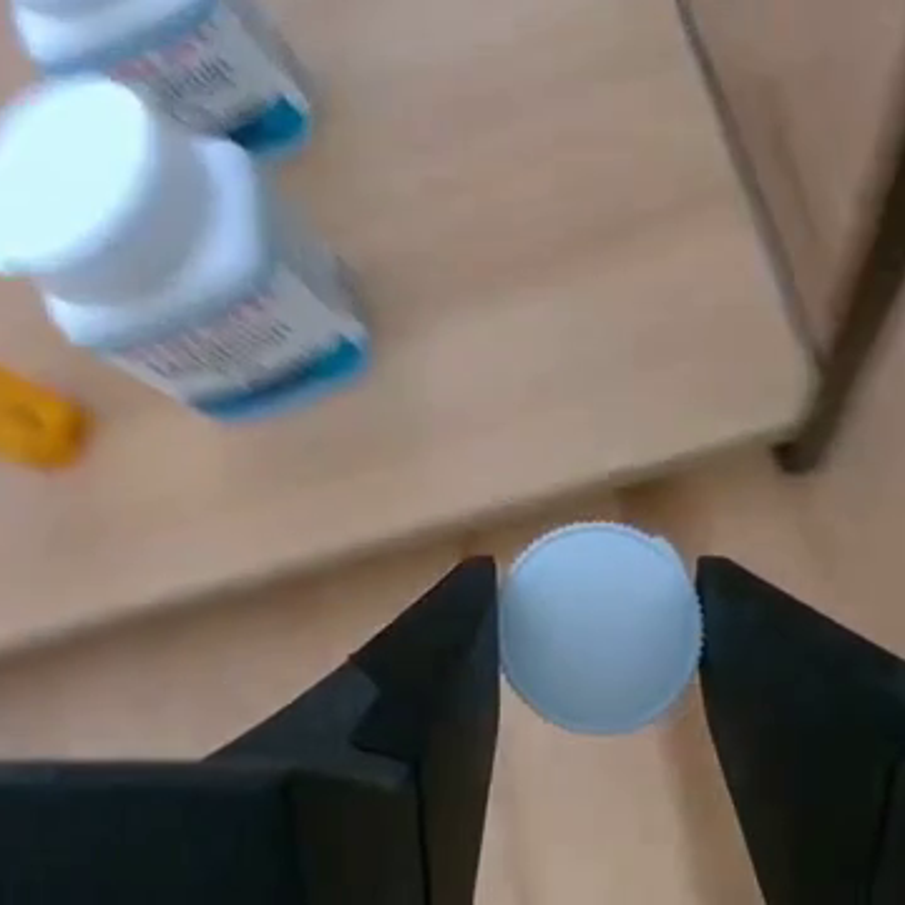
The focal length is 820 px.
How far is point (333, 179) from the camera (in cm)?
23.6
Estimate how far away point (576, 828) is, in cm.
21.6
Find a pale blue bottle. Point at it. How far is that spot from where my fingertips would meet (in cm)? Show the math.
Where the fingertips would meet: pixel (594, 602), depth ≈ 11.0 cm
Pale blue bottle: pixel (597, 629), depth ≈ 10.1 cm
Ahead = object depth - fingertip depth = 10.1 - 11.0 = -0.9 cm
Right of the fingertips ≈ 0.0 cm
Down from the fingertips ≈ 0.2 cm
Straight-line distance = √(ahead² + right² + down²) = √((-0.9)² + 0.0² + 0.2²) = 0.9 cm
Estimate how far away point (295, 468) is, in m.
0.212
